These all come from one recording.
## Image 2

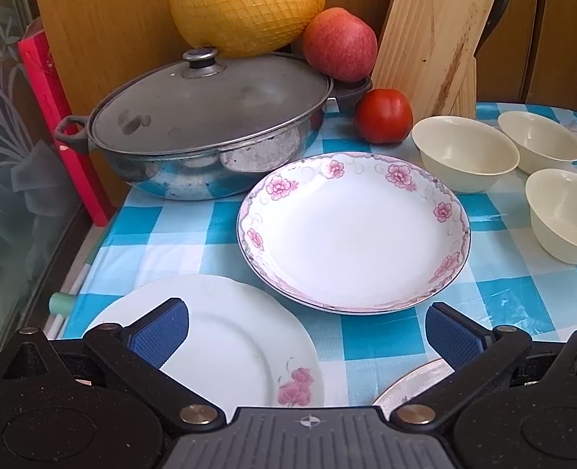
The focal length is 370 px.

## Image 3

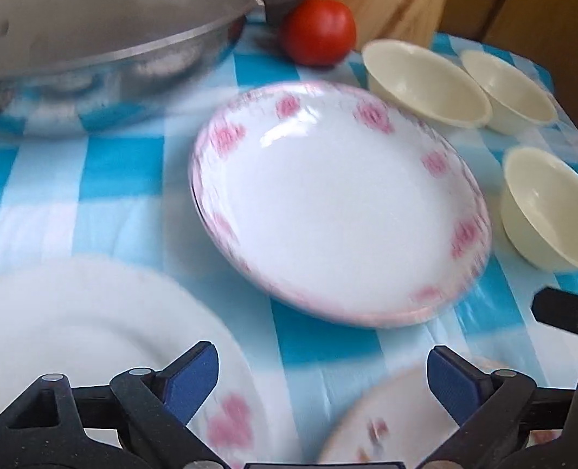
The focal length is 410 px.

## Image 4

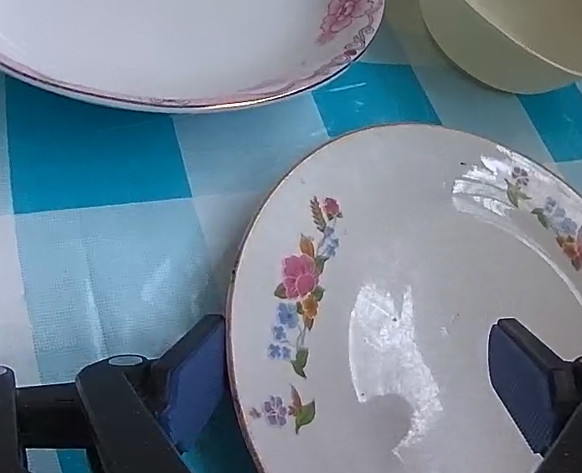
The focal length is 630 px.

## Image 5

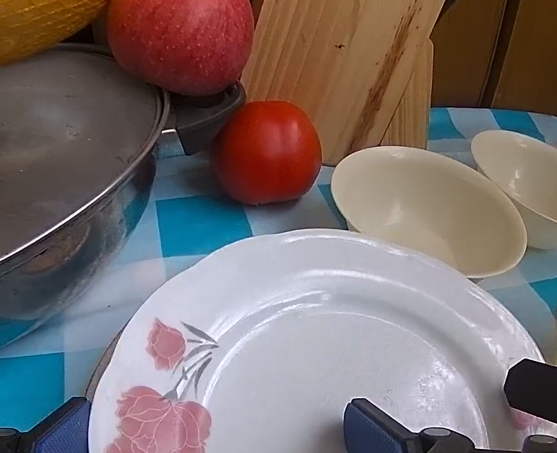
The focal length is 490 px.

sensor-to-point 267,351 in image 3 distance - 198 mm
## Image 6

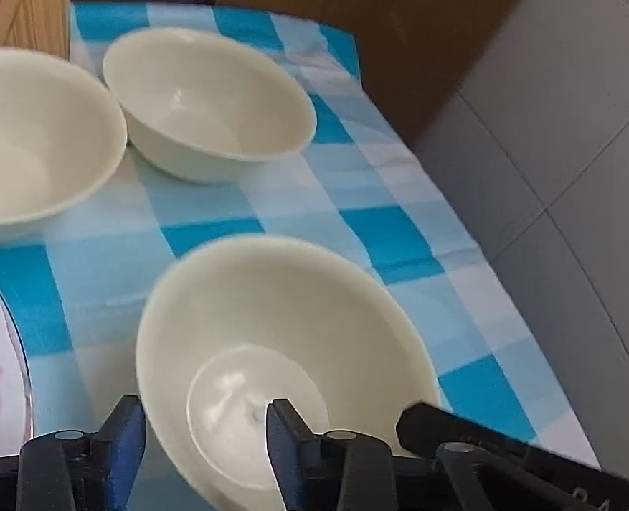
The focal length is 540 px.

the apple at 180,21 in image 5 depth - 223 mm
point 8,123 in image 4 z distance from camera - 181 mm
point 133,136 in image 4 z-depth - 195 mm
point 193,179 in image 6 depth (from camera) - 265 mm
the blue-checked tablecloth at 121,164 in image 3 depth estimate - 247 mm
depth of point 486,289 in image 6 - 340 mm
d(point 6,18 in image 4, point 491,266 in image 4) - 186 mm
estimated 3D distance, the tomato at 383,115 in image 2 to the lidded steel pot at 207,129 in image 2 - 197 mm
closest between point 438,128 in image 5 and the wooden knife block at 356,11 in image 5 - The wooden knife block at 356,11 in image 5
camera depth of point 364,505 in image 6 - 76 mm
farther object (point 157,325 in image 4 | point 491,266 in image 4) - Point 491,266 in image 4
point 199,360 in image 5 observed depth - 151 mm
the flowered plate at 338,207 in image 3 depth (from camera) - 251 mm
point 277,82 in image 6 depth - 303 mm
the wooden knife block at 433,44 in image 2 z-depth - 362 mm
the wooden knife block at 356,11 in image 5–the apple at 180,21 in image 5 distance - 121 mm
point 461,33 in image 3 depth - 470 mm
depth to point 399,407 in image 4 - 172 mm
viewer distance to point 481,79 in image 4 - 266 mm
